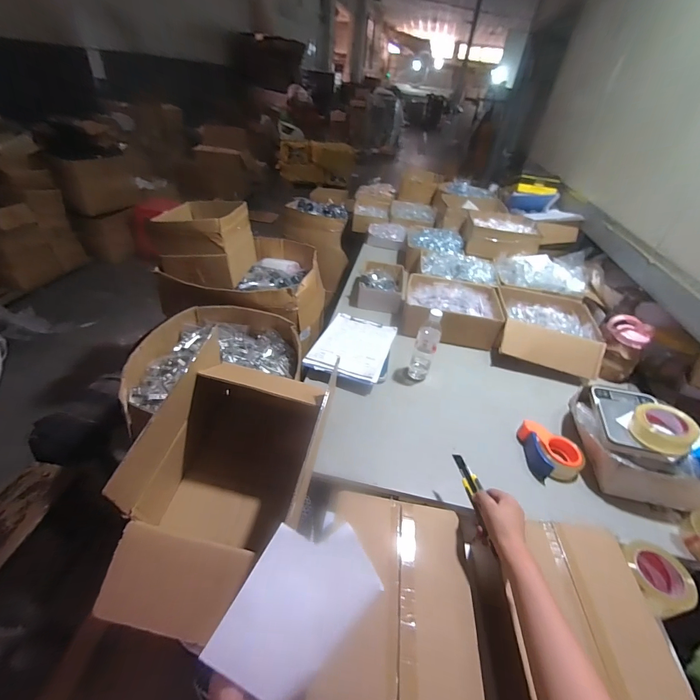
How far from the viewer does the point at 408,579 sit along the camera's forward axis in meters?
0.568

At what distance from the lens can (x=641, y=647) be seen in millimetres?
519

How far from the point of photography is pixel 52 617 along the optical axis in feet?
3.640

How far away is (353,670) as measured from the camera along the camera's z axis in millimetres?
468

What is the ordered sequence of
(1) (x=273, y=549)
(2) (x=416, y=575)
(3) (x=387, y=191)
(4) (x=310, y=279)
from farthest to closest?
(3) (x=387, y=191)
(4) (x=310, y=279)
(2) (x=416, y=575)
(1) (x=273, y=549)

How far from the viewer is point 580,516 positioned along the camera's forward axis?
0.712m

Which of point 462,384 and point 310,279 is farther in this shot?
point 310,279

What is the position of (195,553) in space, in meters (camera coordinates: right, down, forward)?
(-0.250, 0.330, 0.539)

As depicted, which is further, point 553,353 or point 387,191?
point 387,191

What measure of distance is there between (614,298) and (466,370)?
2.432 feet

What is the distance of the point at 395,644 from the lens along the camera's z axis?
1.622 feet

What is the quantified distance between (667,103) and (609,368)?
99.5 centimetres

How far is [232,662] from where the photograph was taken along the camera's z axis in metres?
0.307

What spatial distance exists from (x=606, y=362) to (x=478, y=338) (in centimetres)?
40.4

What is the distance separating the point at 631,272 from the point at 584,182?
78.9cm

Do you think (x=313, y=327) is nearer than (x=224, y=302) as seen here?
No

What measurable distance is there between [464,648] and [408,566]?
5.08 inches

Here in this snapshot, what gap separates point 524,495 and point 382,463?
1.089ft

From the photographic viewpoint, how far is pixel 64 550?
3.710 feet

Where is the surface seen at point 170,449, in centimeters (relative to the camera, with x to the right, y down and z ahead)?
(-30.8, 17.2, 57.3)

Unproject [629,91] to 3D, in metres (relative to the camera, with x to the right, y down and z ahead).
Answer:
(1.198, -1.108, 1.426)

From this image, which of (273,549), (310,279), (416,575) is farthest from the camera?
(310,279)

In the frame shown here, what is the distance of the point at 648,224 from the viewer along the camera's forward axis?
45.96 inches
